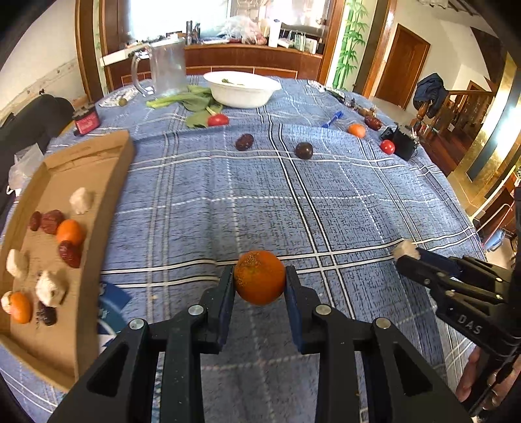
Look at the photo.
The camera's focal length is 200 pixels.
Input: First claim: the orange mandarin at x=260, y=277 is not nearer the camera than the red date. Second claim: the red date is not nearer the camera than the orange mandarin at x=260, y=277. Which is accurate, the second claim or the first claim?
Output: The second claim
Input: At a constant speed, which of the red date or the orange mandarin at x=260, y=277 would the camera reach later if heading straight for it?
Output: The red date
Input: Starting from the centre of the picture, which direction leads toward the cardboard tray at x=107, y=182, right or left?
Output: Left
